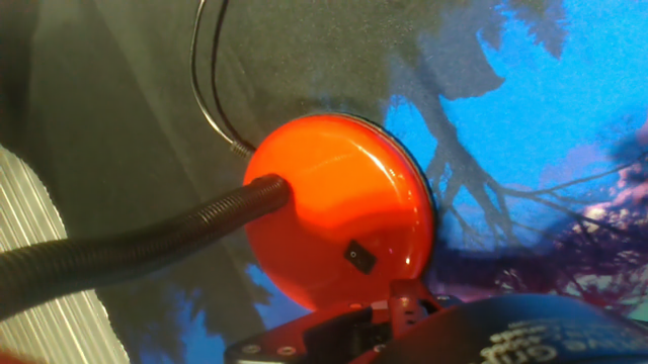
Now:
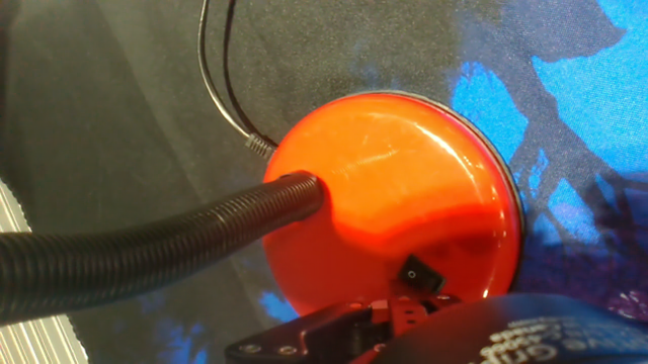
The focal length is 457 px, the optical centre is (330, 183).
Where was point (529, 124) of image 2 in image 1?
[438, 145]
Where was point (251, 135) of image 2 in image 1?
[234, 142]
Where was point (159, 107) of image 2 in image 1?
[160, 113]
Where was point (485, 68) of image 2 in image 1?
[407, 100]
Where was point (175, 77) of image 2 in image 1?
[173, 89]
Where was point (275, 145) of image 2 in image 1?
[254, 149]
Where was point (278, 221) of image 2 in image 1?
[250, 217]
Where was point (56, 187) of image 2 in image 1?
[75, 174]
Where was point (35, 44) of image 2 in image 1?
[53, 53]
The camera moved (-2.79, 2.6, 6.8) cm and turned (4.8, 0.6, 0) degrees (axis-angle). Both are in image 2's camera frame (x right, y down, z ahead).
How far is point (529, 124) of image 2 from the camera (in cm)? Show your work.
Match in image 1: (438, 145)
Lens distortion: small
Corrected for the turn = (438, 145) rotated by (-4.8, -0.6, 0) degrees = (433, 183)
Parallax in x = 433 - 529 = -96 px
Pixels from centre = 433 - 330 = 103 px
Depth = (focal length × move right - pixels from centre × move ahead) / parallax = (457 × (-2.79) - 103 × 6.8) / (-96) = (-1275.03 - 700.4) / (-96) = -1975.43 / (-96) = 20.6 cm
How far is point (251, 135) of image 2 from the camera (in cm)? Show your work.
Match in image 1: (234, 142)
Lens distortion: small
Corrected for the turn = (234, 142) rotated by (-4.8, -0.6, 0) degrees = (229, 180)
Parallax in y = 180 - 135 = 45 px
Pixels from centre = 180 - 183 = -3 px
Depth = (focal length × move down - pixels from centre × move ahead) / parallax = (457 × 2.6 - (-3) × 6.8) / 45 = (1188.2 - (-20.4)) / 45 = 1208.6 / 45 = 26.9 cm
